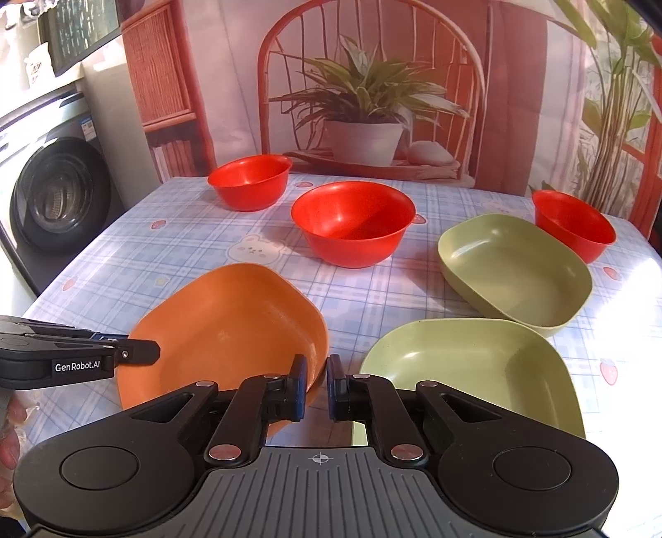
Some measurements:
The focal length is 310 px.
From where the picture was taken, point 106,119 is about thirty-eight inches away.
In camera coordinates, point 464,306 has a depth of ten inches.
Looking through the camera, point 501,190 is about twenty inches away.
